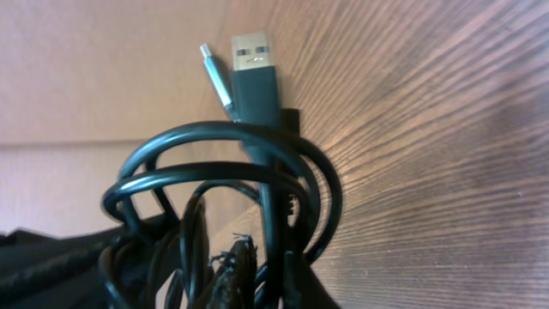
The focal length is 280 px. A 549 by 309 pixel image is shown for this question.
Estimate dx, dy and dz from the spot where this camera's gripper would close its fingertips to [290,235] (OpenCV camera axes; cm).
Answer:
(0.6, -0.7, 0.0)

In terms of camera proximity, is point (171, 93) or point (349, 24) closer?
point (349, 24)

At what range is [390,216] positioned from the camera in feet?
0.753

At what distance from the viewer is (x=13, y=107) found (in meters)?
0.676

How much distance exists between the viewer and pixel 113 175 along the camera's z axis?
3.000 ft

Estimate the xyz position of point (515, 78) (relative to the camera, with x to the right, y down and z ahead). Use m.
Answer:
(0.128, -0.039, 0.145)

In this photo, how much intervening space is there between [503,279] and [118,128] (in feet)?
3.068

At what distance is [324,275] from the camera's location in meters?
0.327

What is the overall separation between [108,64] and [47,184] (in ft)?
1.596

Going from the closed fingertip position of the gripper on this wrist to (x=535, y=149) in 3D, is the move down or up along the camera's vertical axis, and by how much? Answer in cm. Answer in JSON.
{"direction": "up", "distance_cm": 3.7}

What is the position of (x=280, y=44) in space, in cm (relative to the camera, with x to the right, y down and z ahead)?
(1.1, -14.4, 36.8)

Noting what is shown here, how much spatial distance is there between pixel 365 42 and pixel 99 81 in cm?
65.3

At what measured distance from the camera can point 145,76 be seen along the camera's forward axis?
2.228ft

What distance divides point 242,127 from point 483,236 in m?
0.169

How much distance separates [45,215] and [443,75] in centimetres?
104.1

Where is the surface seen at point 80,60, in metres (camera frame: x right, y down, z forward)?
(-0.410, -0.198, 0.590)

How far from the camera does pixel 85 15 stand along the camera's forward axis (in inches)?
19.78

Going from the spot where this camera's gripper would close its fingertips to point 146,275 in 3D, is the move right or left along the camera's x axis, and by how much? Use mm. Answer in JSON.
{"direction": "left", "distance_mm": 55}

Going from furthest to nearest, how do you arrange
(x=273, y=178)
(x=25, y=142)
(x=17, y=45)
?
(x=25, y=142) → (x=17, y=45) → (x=273, y=178)

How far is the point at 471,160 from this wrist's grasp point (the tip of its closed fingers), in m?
0.146

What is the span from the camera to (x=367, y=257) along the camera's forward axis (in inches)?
10.21

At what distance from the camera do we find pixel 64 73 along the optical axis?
0.612m

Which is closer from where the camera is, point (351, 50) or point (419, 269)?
point (419, 269)

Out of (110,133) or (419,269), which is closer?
(419,269)

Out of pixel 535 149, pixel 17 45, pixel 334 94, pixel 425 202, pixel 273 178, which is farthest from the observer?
pixel 17 45

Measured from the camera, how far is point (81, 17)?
0.502 metres
